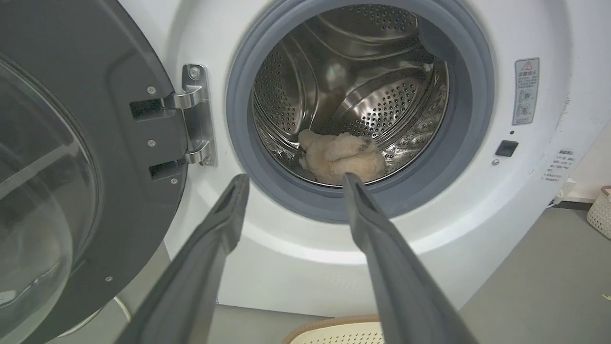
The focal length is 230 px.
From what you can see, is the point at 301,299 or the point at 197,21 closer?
the point at 197,21

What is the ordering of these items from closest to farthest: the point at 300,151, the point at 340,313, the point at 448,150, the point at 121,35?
the point at 121,35 → the point at 448,150 → the point at 340,313 → the point at 300,151

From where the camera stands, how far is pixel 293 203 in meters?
0.384

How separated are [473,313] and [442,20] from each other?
711mm

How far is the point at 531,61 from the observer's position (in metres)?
0.247

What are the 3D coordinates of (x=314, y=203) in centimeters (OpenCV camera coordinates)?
(2.3, 6.3, 39.7)

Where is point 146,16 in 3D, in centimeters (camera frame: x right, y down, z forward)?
(-16.2, -15.8, 23.9)

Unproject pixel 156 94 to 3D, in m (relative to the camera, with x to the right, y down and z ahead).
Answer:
(-0.148, -0.074, 0.238)

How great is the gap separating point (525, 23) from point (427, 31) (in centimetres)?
9.6

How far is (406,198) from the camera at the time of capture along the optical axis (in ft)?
1.190

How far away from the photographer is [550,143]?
10.80 inches

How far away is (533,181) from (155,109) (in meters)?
0.490

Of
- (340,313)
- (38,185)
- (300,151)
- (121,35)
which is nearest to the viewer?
(38,185)

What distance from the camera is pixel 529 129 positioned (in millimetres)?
287

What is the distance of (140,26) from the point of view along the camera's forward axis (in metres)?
0.244

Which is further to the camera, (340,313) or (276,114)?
(276,114)

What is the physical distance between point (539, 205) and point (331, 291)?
1.242 ft

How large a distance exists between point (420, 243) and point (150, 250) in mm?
417

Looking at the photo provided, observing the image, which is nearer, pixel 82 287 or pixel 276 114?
pixel 82 287

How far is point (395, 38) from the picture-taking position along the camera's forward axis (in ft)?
1.916

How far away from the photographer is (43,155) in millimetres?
190

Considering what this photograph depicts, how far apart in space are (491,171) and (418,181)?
9.8cm

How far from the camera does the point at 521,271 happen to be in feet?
2.282
